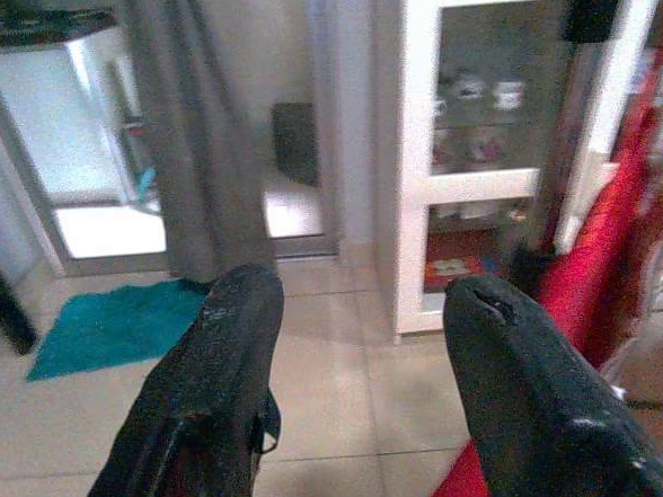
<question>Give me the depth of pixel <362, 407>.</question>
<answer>103.2 cm</answer>
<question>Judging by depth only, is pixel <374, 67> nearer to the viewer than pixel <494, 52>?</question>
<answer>nope</answer>
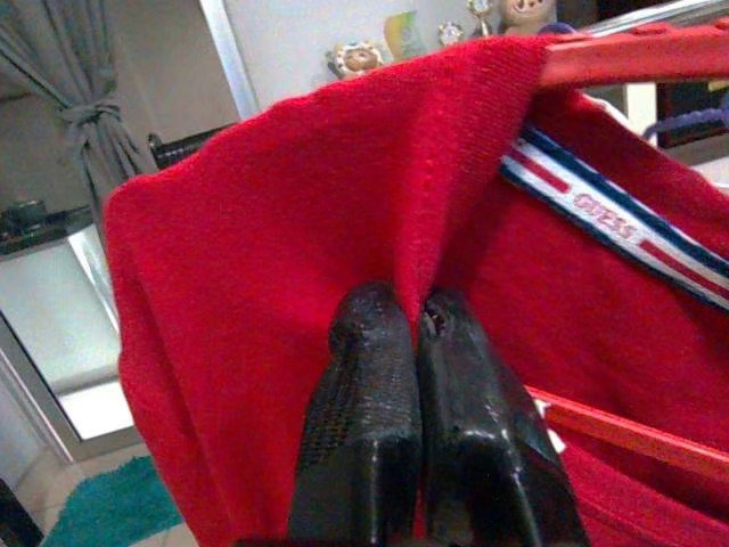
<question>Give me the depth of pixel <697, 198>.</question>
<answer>9.3 cm</answer>
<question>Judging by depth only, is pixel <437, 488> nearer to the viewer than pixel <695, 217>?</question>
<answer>yep</answer>
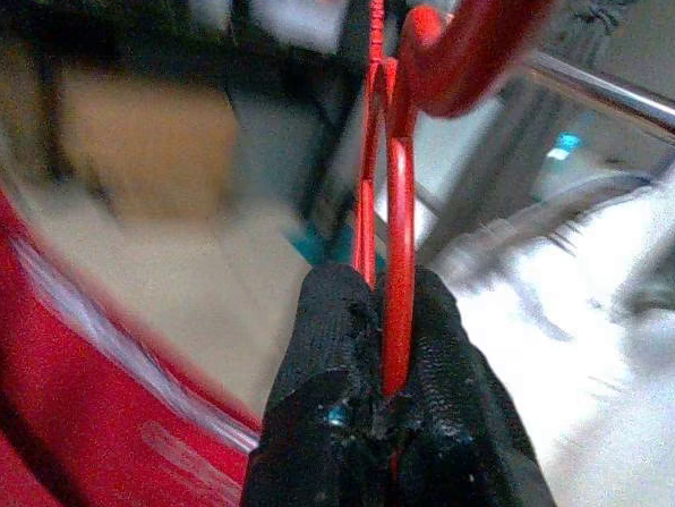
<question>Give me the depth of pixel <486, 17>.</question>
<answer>5.2 cm</answer>
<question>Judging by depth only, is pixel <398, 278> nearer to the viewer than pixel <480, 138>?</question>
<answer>yep</answer>
